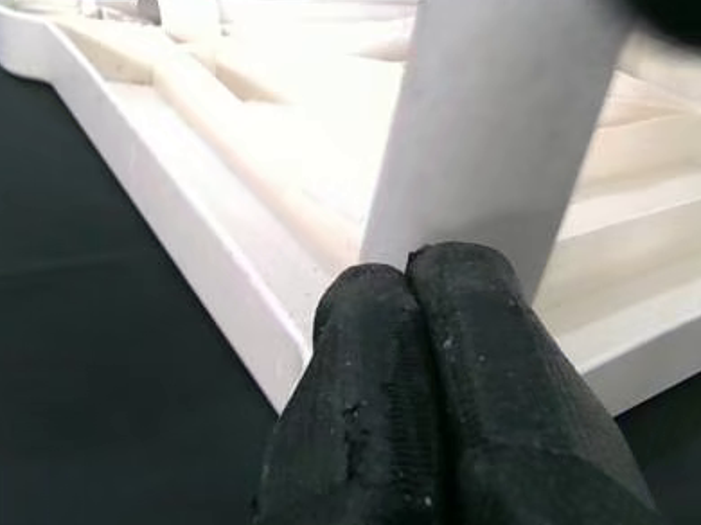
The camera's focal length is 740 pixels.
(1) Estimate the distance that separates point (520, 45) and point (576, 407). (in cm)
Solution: 5.0cm
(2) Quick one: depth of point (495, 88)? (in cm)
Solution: 9.6cm
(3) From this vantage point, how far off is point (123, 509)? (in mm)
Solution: 167mm
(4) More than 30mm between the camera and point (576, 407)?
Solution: Yep
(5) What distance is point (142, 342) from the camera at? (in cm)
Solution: 21.3cm
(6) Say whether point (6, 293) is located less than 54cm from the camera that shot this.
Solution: Yep
